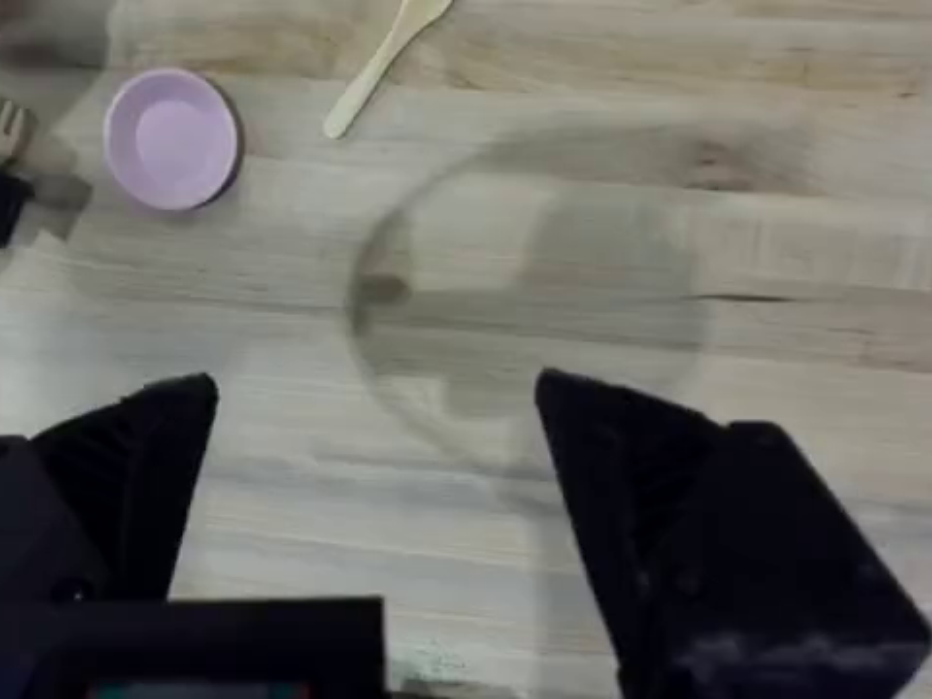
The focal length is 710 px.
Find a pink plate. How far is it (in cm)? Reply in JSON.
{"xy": [173, 138], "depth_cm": 41.3}
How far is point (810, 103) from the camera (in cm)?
38.0
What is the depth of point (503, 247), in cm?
41.0
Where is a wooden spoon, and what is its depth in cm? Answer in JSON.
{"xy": [358, 94], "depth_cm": 39.8}
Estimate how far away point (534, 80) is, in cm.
39.2
